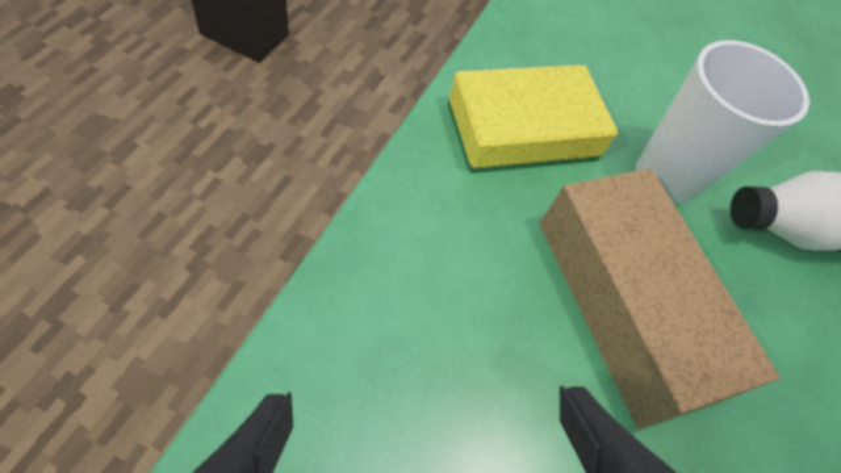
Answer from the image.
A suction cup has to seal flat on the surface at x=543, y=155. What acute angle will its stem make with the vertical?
About 89°.

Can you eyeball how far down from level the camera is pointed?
About 59°.

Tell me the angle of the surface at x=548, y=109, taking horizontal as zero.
About 0°.

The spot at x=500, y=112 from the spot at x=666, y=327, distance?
About 18 cm.

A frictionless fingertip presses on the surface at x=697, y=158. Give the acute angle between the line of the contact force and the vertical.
About 84°.

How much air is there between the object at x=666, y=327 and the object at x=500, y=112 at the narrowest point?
About 4 cm.

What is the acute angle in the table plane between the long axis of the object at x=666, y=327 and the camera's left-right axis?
About 72°.

